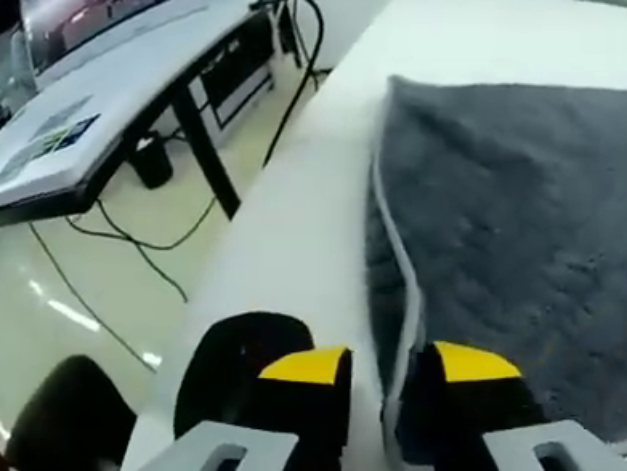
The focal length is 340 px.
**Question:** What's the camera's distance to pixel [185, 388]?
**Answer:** Pixel [185, 388] sits about 12.3 centimeters away.

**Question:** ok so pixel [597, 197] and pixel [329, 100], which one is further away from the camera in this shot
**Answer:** Pixel [329, 100] is the more distant one.

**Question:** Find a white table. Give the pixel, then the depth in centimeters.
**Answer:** [297, 247], 20.0 centimeters

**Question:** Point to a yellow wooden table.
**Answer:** I can't tell, because I don't see any yellow wooden table.

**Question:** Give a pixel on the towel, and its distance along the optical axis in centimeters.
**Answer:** [619, 247], 12.7 centimeters

